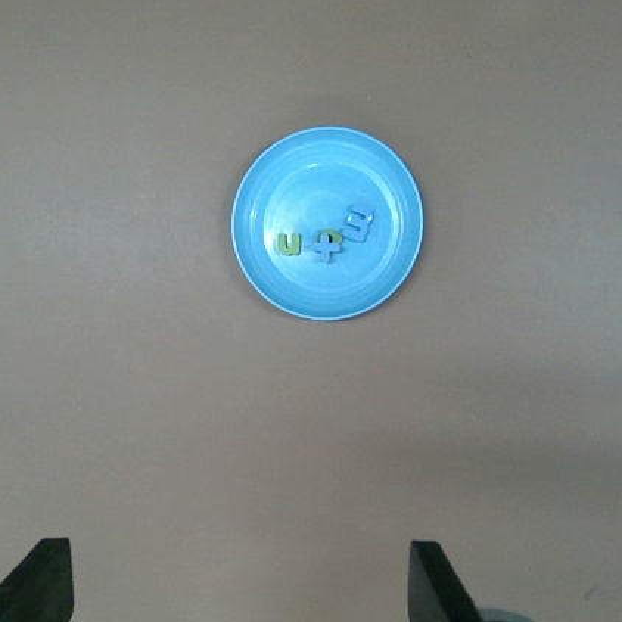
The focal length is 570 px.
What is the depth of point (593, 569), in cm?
63.9
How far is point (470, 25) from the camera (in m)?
0.59
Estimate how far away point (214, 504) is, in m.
0.67
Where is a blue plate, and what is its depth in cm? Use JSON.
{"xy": [327, 204], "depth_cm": 61.3}
